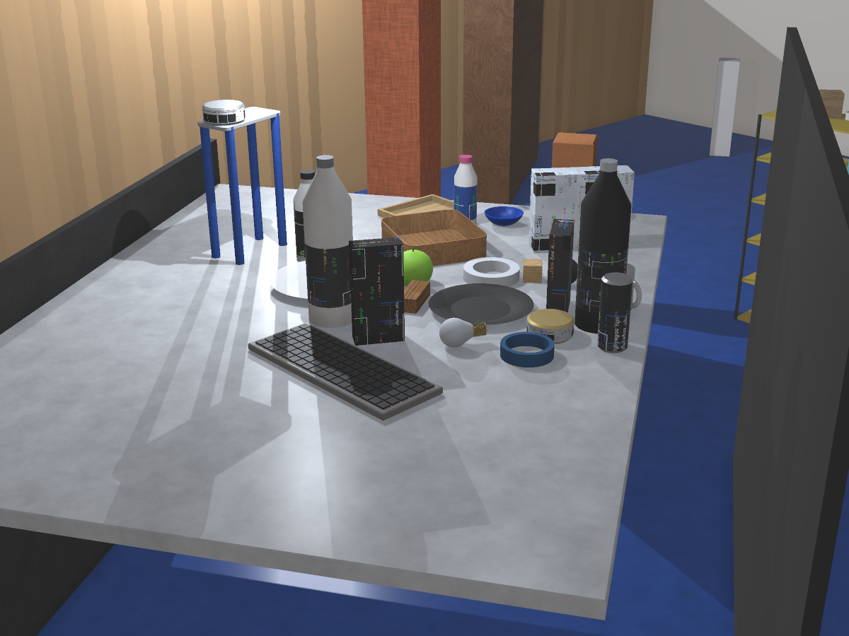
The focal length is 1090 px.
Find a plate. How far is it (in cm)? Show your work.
Pixel: (481, 303)
Edges: (430, 297), (532, 309)
Size in pixels = √((532 - 430)² + (309 - 297)²) = 103 px
True size ≈ 19.8 cm
Depth = focal length × true size / size in pixels = 1090 × 19.8 / 103 = 209.5 cm
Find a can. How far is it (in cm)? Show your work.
Pixel: (552, 324)
Edges: (527, 324), (573, 327)
Size in pixels = √((573 - 527)² + (327 - 324)²) = 46 px
True size ≈ 8.1 cm
Depth = focal length × true size / size in pixels = 1090 × 8.1 / 46 = 191.9 cm
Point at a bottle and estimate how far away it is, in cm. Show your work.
Pixel: (327, 246)
Edges: (324, 155), (333, 327)
Size in pixels = √((333 - 324)² + (327 - 155)²) = 172 px
True size ≈ 31.8 cm
Depth = focal length × true size / size in pixels = 1090 × 31.8 / 172 = 201.5 cm
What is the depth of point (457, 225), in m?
2.479
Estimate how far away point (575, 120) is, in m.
5.824
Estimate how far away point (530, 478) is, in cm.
153.3
